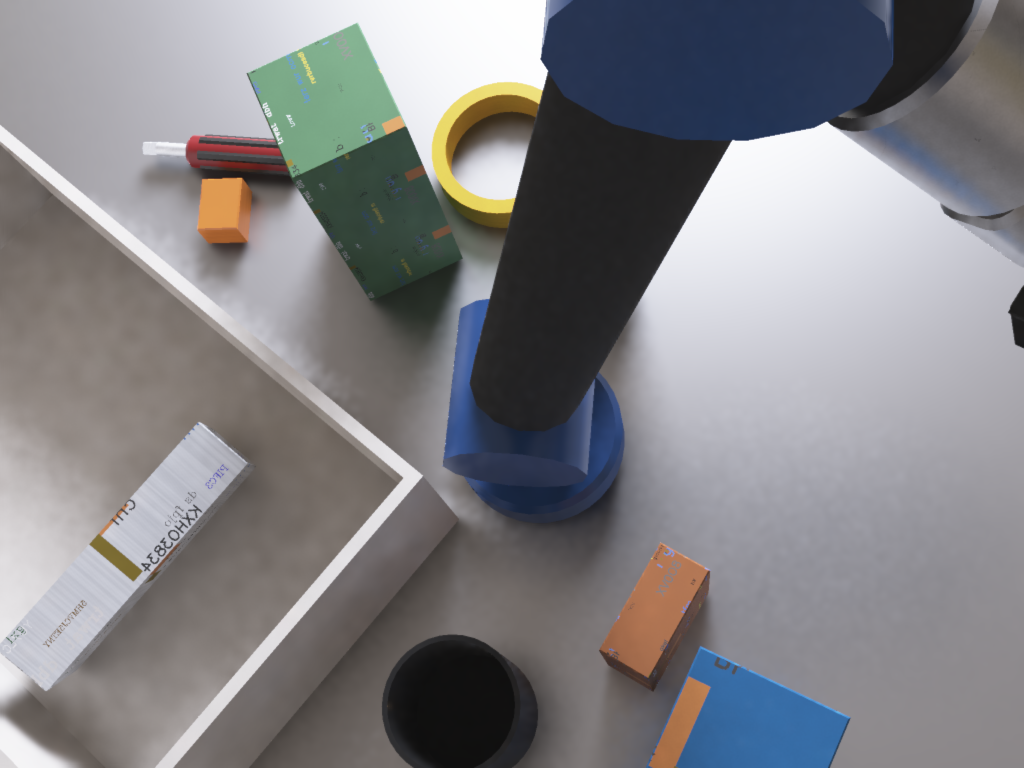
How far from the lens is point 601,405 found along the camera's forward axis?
81.8cm

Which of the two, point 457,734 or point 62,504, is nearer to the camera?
point 457,734

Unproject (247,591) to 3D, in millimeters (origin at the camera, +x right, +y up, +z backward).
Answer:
(-165, -129, -845)

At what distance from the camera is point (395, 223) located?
0.811 m

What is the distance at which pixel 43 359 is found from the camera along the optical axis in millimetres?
909

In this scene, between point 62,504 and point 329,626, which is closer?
point 329,626

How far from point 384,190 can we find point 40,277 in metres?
0.298

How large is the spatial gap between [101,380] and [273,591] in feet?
0.620

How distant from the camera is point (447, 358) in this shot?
877mm

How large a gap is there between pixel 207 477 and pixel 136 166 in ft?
0.920

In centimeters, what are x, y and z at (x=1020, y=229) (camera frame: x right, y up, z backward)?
(16.5, 5.0, -44.0)

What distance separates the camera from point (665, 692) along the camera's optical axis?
79.9 centimetres

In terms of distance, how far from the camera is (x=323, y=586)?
720 millimetres

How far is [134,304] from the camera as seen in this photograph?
0.913 meters

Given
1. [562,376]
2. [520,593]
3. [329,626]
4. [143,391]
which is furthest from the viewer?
[143,391]

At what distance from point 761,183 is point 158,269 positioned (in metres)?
0.385

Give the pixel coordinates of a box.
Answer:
(355, 161)

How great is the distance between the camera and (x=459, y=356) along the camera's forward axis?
2.431 feet
